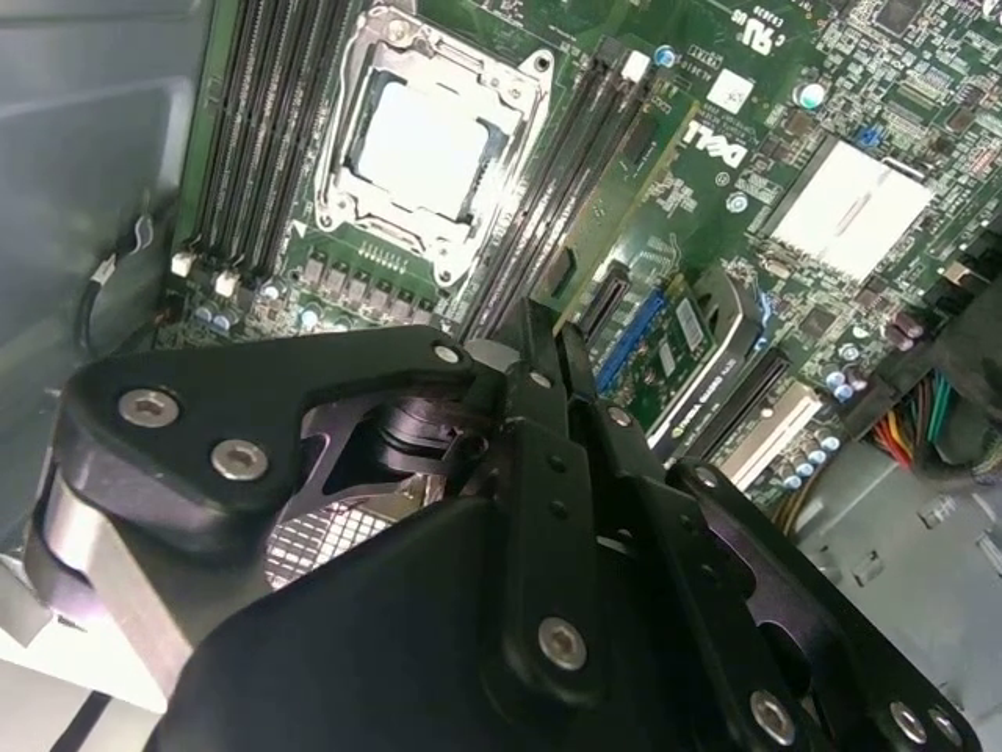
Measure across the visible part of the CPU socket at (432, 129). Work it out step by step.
Physical size ≈ 8.2 cm
Edges: (400, 245), (457, 40)
Size in the image = √((457 − 400)² + (245 − 40)²) = 213 px
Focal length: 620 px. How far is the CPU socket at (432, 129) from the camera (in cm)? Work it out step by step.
Distance from the camera = focal length × physical size / size in the image = 620 × 8.2 / 213 = 23.9 cm
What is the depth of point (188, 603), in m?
0.07
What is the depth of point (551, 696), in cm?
6.0
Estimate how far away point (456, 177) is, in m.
0.24
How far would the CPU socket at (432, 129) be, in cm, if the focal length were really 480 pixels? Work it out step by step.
Distance from the camera = focal length × physical size / size in the image = 480 × 8.2 / 213 = 18.5 cm
